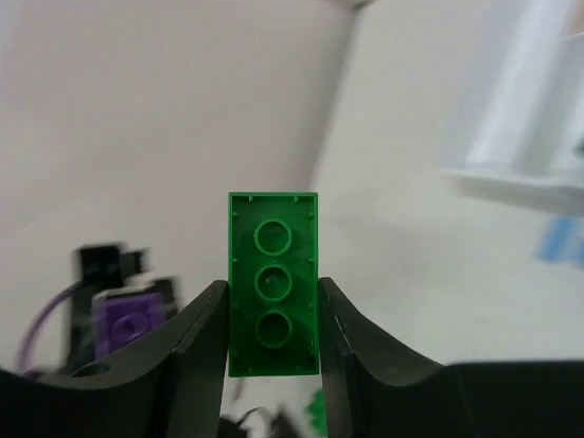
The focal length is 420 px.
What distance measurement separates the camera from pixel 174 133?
76.3 cm

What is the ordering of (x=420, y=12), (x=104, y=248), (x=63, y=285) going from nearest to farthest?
(x=104, y=248), (x=420, y=12), (x=63, y=285)

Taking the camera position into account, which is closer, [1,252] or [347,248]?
[347,248]

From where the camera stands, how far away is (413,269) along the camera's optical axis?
0.399 metres

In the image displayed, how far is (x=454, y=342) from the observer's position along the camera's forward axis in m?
0.330

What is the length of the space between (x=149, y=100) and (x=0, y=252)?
351mm

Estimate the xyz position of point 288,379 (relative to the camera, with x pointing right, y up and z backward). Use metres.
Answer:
(-0.004, -0.225, -0.580)

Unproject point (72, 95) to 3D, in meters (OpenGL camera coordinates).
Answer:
(-0.366, 0.205, -0.697)

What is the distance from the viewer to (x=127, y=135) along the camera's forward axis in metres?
0.732

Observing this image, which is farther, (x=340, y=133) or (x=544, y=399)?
(x=340, y=133)

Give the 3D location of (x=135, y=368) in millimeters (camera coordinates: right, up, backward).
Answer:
(-28, -26, -72)

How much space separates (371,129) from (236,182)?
1.103 feet

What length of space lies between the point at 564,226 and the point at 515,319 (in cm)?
7.0

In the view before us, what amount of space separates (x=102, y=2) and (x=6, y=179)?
33.7 centimetres

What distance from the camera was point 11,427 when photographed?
0.037 meters

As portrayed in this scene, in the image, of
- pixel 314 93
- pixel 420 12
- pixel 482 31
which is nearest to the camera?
pixel 482 31

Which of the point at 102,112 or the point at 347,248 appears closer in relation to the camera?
the point at 347,248

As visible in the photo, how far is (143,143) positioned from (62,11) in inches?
9.63

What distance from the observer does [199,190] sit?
782 mm

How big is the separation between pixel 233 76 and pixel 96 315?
59.6 cm

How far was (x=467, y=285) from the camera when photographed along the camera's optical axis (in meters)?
0.334

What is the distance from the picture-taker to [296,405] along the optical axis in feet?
1.770

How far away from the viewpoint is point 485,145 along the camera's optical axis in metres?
0.354
